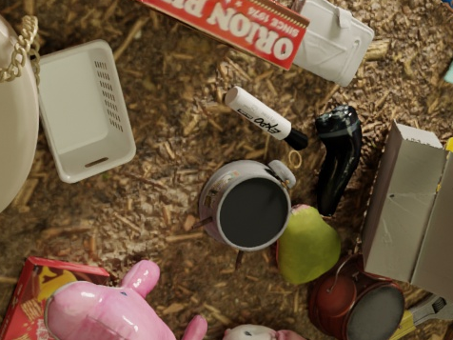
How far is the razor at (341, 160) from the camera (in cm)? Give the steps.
Edge pixels: (334, 107), (333, 214)
Physical size parallel to the image plane ≈ 13.1 cm
Size in pixels = √((334 − 333)² + (214 − 107)²) = 107 px
Focal length ≈ 870 px
Distance from the camera = focal length × physical size ÷ size in pixels = 870 × 13.1 ÷ 107 = 106.5 cm
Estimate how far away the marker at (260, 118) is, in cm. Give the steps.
Edge pixels: (227, 91), (306, 146)
Physical size parallel to the image plane ≈ 11.1 cm
Size in pixels = √((306 − 227)² + (146 − 91)²) = 96 px
Distance from the camera = focal length × physical size ÷ size in pixels = 870 × 11.1 ÷ 96 = 100.6 cm
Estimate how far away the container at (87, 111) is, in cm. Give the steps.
Edge pixels: (66, 48), (98, 174)
Physical size parallel to the image plane ≈ 12.7 cm
Size in pixels = √((98 − 66)² + (174 − 48)²) = 130 px
Distance from the camera = focal length × physical size ÷ size in pixels = 870 × 12.7 ÷ 130 = 85.0 cm
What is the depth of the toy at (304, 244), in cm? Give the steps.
Edge pixels: (306, 204), (306, 283)
Physical size parallel to the image plane ≈ 9.7 cm
Size in pixels = 283 − 204 = 79 px
Distance from the camera = focal length × physical size ÷ size in pixels = 870 × 9.7 ÷ 79 = 106.8 cm
